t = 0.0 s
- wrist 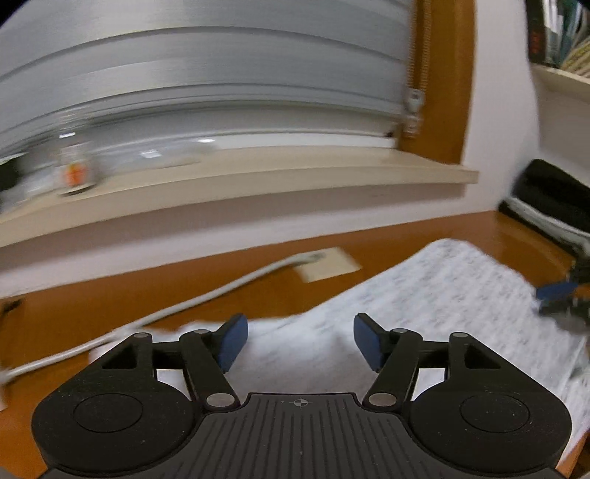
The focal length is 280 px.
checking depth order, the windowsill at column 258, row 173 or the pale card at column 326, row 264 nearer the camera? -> The windowsill is closer.
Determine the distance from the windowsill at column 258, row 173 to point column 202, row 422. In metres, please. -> That's roughly 0.248 m.
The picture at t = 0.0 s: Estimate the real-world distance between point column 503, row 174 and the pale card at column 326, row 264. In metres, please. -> Roughly 0.606 m in a straight line.
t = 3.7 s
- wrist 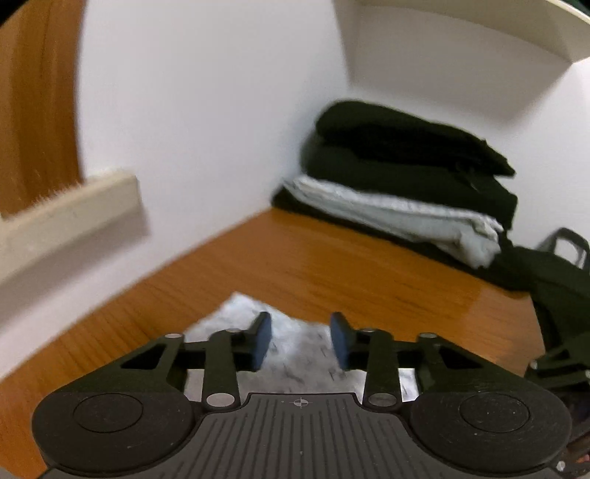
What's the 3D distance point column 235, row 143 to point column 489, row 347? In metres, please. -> It comes to 0.357 m.
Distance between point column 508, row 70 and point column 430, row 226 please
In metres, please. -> It comes to 0.476 m.
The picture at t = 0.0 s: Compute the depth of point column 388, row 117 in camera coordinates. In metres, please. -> Its depth is about 0.434 m.
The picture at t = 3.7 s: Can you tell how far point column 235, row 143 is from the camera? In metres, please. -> It's roughly 0.310 m from the lens.
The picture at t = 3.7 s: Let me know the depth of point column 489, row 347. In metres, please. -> Roughly 0.209 m from the viewpoint.
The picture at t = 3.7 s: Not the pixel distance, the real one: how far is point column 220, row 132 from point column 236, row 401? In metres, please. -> Just about 0.289 m.
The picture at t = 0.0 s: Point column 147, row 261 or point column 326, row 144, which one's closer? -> Point column 147, row 261, by the look of it.
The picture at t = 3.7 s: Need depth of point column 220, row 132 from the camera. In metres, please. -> 0.281 m.
